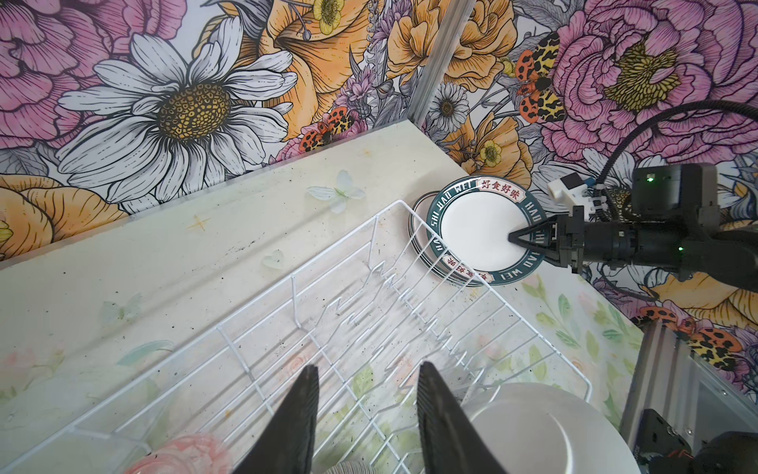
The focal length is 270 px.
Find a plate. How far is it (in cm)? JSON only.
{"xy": [483, 208], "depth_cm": 50.0}
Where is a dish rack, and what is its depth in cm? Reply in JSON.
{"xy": [361, 315], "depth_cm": 41.8}
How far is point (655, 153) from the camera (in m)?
0.472
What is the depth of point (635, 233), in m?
0.355
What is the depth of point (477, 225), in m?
0.495
